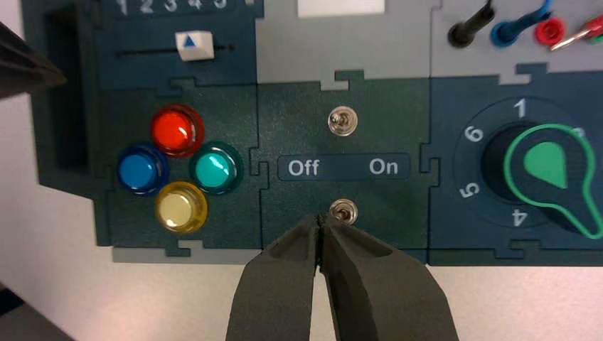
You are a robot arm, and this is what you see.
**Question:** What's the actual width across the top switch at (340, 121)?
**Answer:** Something like 1.7cm.

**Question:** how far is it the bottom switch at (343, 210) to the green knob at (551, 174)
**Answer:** It's about 10.5cm.

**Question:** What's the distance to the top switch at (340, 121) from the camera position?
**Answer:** I'd estimate 17.4cm.

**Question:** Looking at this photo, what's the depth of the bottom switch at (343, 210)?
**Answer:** The camera is 17.7cm from the bottom switch at (343, 210).

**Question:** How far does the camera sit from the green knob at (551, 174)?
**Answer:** Around 14.7cm.

